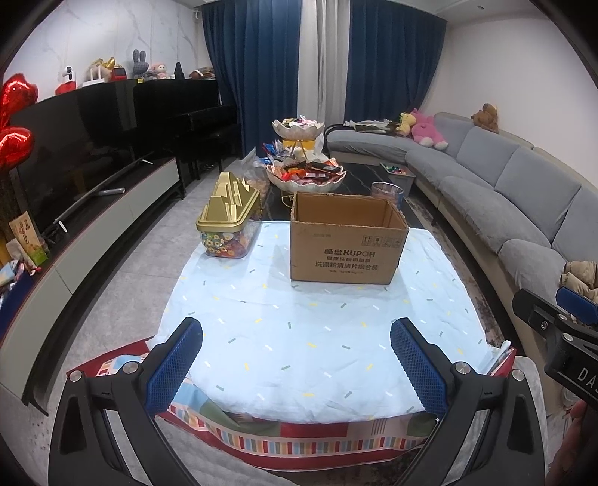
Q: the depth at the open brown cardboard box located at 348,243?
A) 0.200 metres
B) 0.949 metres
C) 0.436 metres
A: C
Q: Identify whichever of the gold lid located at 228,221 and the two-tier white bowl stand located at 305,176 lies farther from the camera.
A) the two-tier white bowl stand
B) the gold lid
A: A
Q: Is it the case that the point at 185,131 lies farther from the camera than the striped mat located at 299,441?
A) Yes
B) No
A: A
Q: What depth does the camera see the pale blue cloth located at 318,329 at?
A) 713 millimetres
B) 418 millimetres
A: B
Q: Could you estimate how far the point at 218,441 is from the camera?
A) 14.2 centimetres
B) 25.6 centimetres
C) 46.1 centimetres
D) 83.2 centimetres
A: B
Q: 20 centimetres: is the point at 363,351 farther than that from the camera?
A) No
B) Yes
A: B
